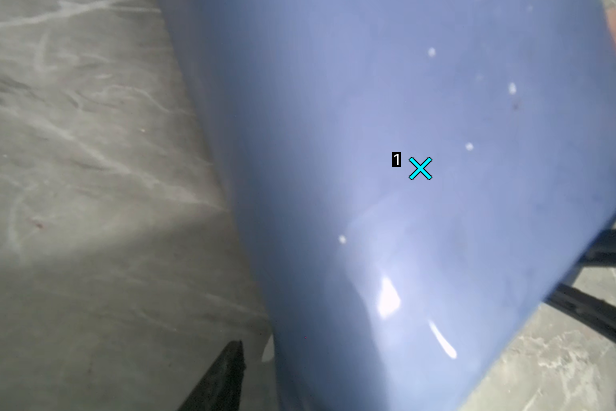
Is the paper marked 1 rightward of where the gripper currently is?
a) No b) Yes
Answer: b)
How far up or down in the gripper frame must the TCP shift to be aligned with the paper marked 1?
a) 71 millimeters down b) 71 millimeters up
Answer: b)
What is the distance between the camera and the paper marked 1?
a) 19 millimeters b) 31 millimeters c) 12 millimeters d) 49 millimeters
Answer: d)
